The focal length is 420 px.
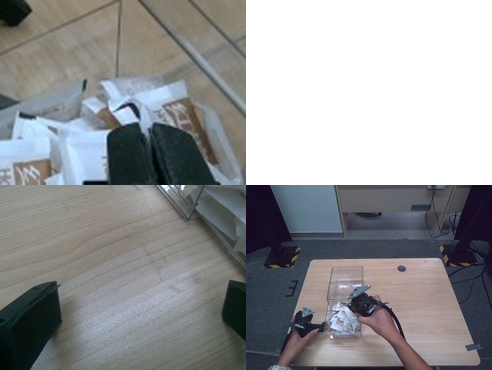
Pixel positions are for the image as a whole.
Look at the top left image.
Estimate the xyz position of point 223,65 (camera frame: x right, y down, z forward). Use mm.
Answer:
(45, -11, 189)

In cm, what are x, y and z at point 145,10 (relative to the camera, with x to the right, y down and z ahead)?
(1.1, -4.0, 20.8)

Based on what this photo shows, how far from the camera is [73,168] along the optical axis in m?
0.20

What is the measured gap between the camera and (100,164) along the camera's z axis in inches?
8.05

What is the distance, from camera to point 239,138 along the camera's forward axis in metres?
0.20

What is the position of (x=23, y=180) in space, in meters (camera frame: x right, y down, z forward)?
(-0.048, 0.043, 0.198)

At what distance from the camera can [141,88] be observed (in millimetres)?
251

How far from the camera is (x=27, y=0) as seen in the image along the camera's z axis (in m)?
0.36

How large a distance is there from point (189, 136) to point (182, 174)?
2.1 cm

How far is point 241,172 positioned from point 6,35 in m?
0.22

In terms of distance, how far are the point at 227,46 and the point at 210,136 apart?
0.173 feet

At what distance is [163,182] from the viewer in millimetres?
85

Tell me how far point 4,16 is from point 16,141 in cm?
15.0

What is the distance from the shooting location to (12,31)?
0.34 m

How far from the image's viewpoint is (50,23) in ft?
1.14

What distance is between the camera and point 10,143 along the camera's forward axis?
0.676 ft
